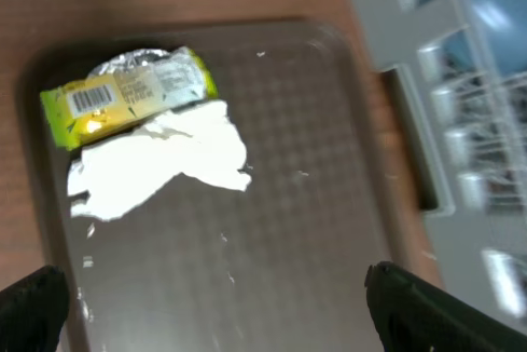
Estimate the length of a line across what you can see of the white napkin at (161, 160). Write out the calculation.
True size: about 13.4 cm
Edges: (68, 181), (242, 142)
Apparent size = sqrt((242 - 68)^2 + (181 - 142)^2) = 178 px
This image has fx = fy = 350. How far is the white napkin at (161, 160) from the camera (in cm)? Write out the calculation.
Distance from the camera = focal length * true size / apparent size = 350 * 13.4 / 178 = 26.3 cm
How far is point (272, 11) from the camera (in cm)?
33.9
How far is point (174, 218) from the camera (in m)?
0.28
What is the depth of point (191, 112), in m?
0.27
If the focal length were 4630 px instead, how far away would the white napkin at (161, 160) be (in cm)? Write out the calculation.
Distance from the camera = focal length * true size / apparent size = 4630 * 13.4 / 178 = 348.6 cm
